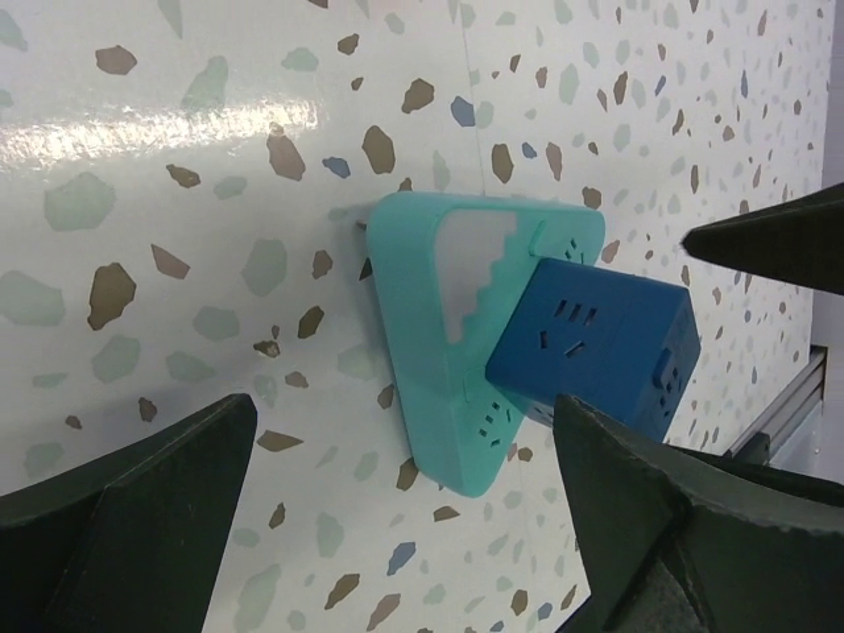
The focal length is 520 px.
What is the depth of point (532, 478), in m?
0.303
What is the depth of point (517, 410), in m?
0.233
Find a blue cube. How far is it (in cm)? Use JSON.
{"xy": [604, 336], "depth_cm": 18.8}
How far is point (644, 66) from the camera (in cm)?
31.3
